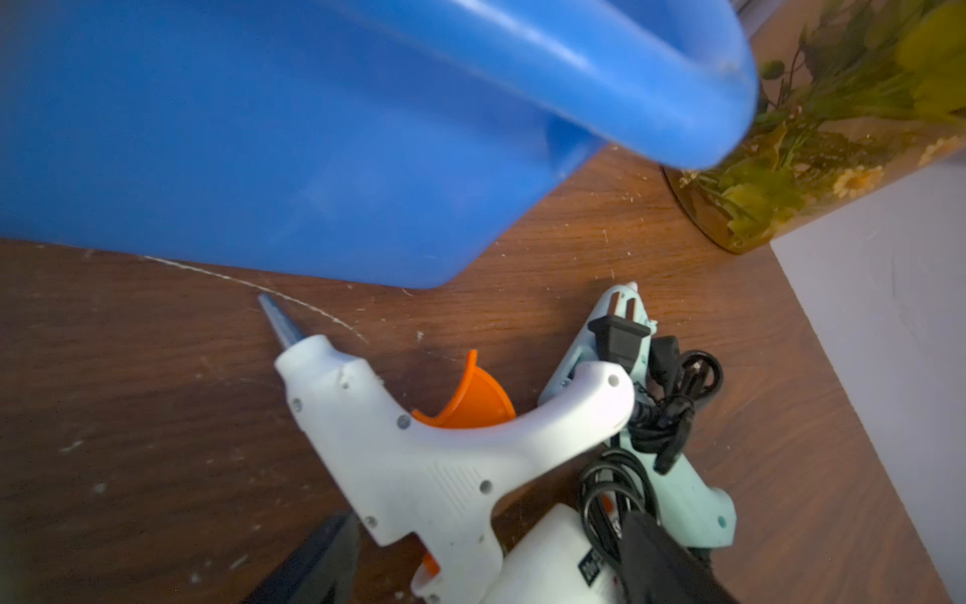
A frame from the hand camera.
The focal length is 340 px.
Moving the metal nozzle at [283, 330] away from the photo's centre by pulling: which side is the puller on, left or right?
Left.

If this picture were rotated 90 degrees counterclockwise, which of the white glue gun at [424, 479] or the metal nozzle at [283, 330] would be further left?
The metal nozzle.

